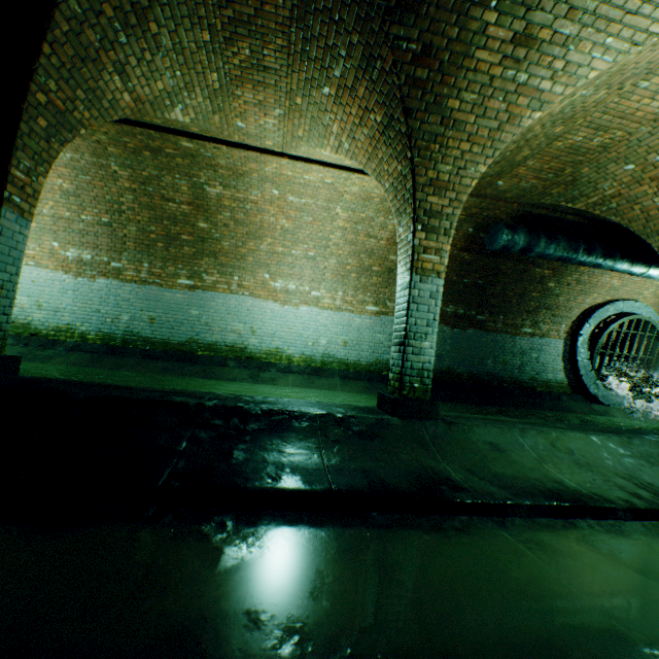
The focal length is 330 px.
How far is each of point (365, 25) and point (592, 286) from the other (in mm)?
10314

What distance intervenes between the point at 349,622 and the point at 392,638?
19cm

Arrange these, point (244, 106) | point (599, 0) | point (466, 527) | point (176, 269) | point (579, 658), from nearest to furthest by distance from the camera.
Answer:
point (579, 658)
point (466, 527)
point (599, 0)
point (244, 106)
point (176, 269)

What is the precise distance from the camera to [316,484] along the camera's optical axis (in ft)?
8.53

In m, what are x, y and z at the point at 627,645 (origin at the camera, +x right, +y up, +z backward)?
(1.38, -1.46, -1.52)

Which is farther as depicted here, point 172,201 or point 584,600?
point 172,201

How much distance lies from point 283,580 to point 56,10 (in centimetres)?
510

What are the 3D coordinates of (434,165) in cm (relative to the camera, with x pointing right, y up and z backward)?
(129, 202, -406)

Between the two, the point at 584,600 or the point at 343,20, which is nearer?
the point at 584,600

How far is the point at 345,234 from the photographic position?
856cm

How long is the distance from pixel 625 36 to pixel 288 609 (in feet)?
18.4

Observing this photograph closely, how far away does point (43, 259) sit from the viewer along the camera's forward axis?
788 cm

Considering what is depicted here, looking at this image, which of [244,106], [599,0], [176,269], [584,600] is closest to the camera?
[584,600]

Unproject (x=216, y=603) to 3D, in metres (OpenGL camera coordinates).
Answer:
(-0.51, -1.24, -1.49)

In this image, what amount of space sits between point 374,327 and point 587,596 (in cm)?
763

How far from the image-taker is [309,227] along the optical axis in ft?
27.5

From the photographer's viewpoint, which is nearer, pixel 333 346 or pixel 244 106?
pixel 244 106

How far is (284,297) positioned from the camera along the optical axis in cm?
888

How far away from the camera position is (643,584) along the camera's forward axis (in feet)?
6.58

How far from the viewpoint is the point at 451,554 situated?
2088mm

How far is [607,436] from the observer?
442 centimetres

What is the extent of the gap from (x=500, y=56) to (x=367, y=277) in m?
5.95

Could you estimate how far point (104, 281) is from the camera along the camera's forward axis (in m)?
8.11
